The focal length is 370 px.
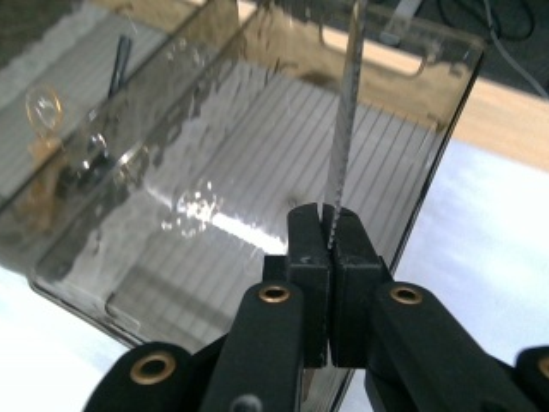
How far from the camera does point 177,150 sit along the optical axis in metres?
0.248

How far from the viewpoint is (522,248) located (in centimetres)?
25.2

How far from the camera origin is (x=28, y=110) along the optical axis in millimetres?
323

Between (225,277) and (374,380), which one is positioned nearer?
(374,380)

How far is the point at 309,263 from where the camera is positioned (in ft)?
0.251

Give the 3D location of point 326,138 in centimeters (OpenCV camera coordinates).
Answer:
(4.2, -5.4, 29.9)

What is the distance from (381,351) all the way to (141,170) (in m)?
0.189

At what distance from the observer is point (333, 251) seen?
85mm

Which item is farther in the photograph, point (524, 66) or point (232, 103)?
point (524, 66)

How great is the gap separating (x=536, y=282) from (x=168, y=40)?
29.1 cm

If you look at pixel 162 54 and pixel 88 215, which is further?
pixel 162 54

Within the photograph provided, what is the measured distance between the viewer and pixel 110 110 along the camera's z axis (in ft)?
0.756

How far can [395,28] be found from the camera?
0.863ft

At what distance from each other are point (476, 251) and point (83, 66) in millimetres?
365

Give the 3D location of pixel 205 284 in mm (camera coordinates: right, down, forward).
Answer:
(-46, 52, 250)

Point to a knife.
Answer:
(345, 121)

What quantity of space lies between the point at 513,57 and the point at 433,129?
4.139 ft

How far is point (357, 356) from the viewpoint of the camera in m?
0.079
